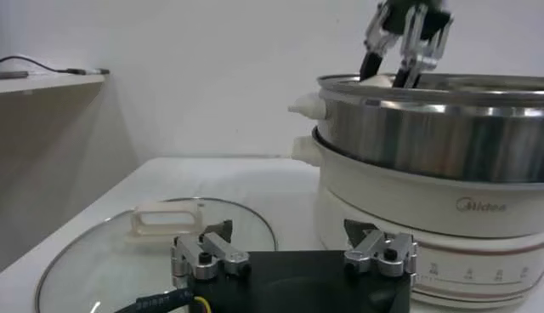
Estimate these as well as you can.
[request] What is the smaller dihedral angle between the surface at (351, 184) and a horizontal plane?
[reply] 82°.
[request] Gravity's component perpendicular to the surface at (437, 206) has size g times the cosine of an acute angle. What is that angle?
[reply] 85°.
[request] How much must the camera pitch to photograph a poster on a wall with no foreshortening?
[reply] 20°.
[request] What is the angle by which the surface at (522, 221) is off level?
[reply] 86°.
